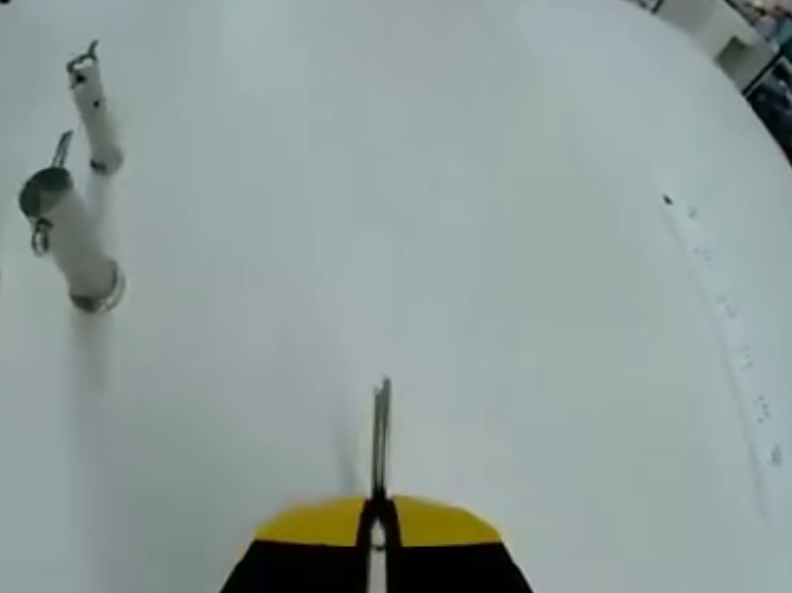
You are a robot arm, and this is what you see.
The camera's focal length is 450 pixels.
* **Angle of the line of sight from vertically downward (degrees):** 31
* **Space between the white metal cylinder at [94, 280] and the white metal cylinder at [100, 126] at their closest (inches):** 2.1
